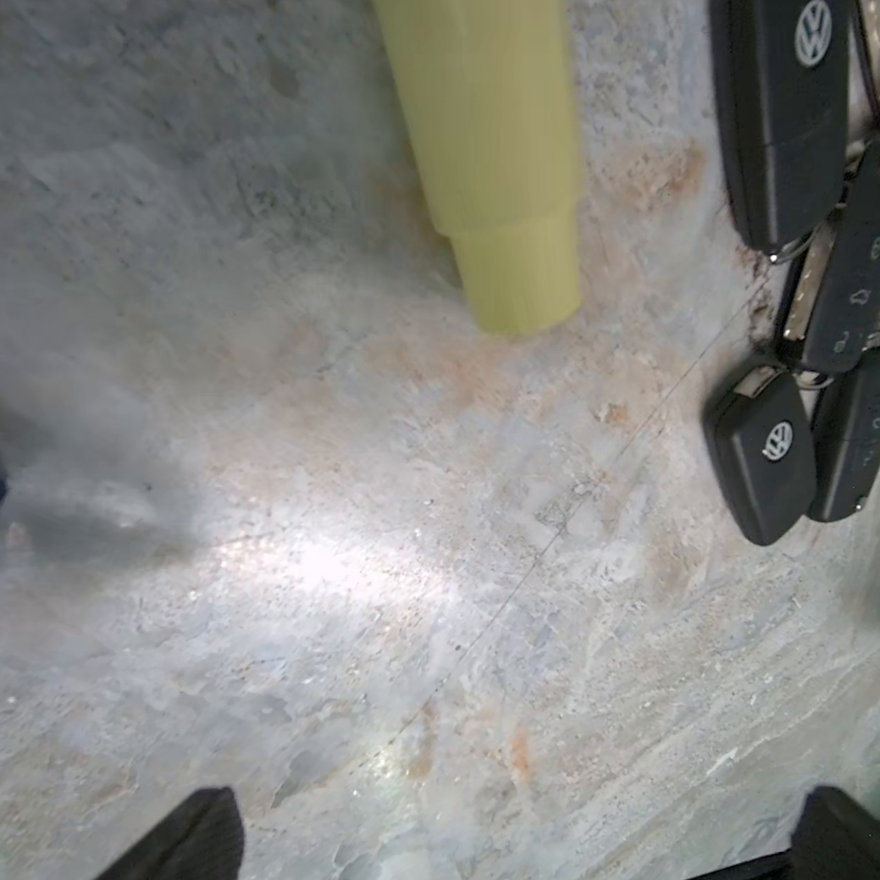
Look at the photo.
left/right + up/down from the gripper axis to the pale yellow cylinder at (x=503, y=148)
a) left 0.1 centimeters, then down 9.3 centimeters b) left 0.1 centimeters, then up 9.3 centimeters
b
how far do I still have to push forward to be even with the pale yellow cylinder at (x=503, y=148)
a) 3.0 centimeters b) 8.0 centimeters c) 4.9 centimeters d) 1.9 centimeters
c
